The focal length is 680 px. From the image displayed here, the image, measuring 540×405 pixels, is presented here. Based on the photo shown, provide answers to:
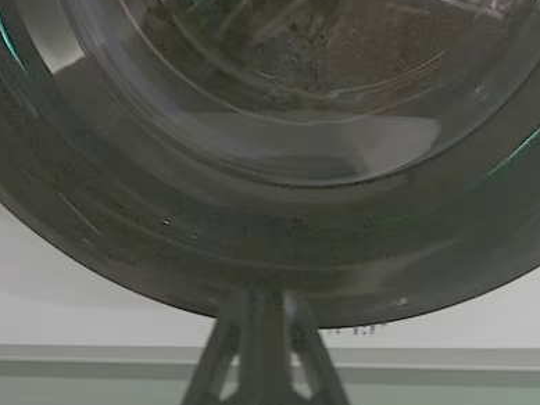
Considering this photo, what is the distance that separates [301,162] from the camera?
1.516 feet

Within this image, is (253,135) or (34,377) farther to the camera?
(34,377)

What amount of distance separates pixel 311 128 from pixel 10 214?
0.726ft

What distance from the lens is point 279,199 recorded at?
465 millimetres

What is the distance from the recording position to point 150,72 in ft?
1.470

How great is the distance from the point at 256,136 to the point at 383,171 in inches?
3.47

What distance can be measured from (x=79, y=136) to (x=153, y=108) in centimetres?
5.2

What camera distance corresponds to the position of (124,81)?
442mm

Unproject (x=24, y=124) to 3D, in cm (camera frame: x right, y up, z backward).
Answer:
(-14.9, 4.7, -41.8)

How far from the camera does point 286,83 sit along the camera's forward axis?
44.7 cm

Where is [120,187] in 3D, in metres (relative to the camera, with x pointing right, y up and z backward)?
(-0.095, 0.009, -0.438)

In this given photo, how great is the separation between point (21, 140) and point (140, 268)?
111 mm

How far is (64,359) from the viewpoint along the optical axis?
1.925ft

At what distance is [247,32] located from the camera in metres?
0.438

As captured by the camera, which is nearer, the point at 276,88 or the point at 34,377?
the point at 276,88

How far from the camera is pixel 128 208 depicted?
44.2cm

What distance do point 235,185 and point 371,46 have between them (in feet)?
0.416

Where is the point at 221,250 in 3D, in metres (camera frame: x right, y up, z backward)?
(-0.032, -0.032, -0.453)

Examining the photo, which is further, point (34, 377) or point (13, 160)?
point (34, 377)

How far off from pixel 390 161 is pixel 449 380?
0.650ft

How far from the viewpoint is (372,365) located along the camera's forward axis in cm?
51.6
